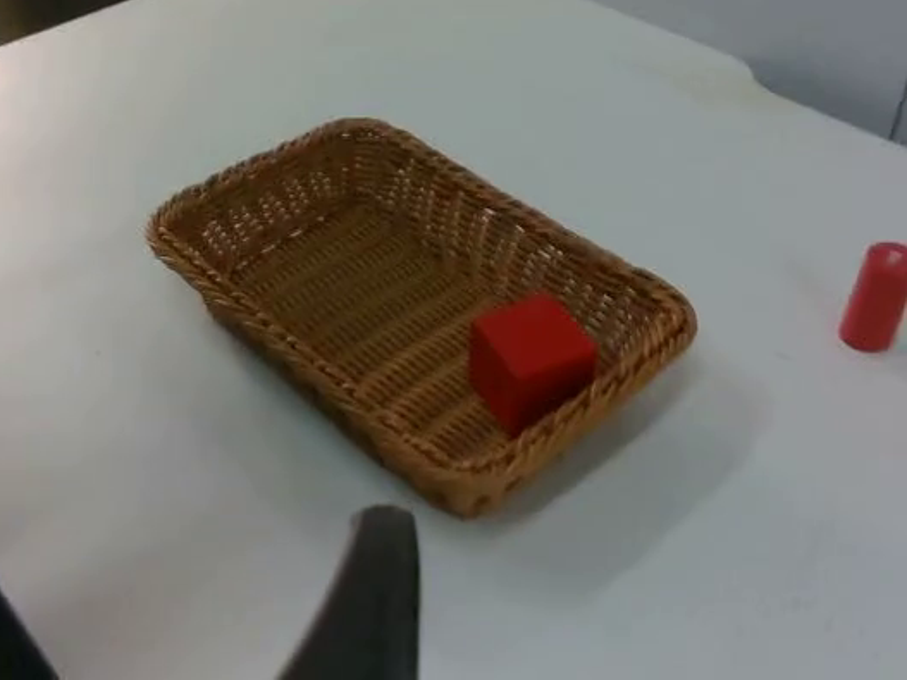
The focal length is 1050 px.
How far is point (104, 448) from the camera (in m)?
0.576
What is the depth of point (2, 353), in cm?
64.0
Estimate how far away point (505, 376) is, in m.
0.523
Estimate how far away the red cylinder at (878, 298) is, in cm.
61.9
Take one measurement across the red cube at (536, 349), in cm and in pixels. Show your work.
Actual span ~ 6.7 cm
Endpoints: (476, 391), (576, 322)
Apparent span = sqrt((576 - 476)**2 + (391 - 322)**2) = 121 px
